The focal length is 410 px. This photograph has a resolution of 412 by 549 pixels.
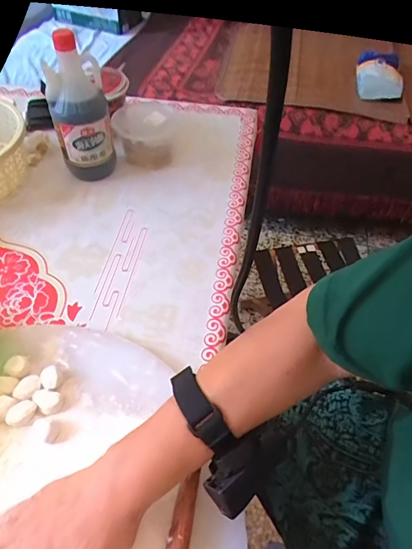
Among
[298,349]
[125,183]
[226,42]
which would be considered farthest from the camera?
[226,42]

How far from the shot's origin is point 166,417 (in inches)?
13.11

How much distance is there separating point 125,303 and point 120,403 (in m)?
0.143

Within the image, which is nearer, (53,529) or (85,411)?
(53,529)

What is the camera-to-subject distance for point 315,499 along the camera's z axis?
0.475 meters

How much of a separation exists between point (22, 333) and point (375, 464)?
1.430 ft

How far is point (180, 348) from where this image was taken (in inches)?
20.09

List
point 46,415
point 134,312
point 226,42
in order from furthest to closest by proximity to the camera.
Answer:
1. point 226,42
2. point 134,312
3. point 46,415

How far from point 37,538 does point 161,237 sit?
40.7cm

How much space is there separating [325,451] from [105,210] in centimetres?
46.8

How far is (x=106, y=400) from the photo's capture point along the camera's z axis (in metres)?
0.448

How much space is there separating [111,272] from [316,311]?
0.350 meters

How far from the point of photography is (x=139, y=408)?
1.461ft

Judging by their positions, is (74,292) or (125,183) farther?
(125,183)

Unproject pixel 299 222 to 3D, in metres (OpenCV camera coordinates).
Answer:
(0.374, -0.208, 1.659)

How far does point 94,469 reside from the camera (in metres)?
0.342

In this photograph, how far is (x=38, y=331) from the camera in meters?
0.503

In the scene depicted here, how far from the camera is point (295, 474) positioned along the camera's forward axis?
503mm

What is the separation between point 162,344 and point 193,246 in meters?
0.168

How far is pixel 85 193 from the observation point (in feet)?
2.237

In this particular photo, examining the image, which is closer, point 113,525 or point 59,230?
point 113,525

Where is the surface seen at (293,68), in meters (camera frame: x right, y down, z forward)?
(0.327, -0.771, 1.543)

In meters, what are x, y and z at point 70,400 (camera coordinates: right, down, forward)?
(-0.147, 0.137, 0.448)
